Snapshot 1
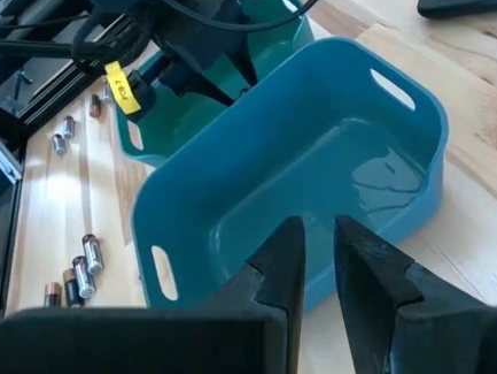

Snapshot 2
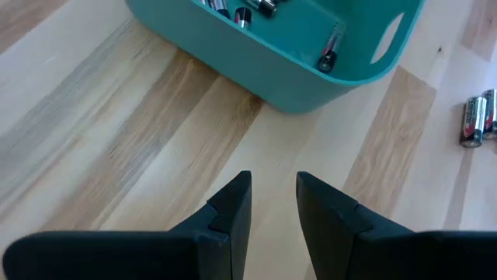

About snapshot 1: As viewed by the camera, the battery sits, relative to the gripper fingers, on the left.
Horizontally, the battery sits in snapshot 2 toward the right.
